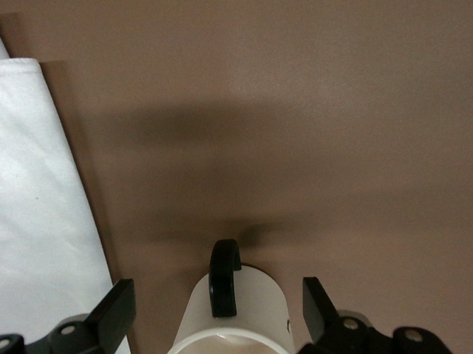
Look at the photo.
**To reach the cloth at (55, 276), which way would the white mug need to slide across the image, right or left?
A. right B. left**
B

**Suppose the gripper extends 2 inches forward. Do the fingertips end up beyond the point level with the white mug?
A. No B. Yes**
B

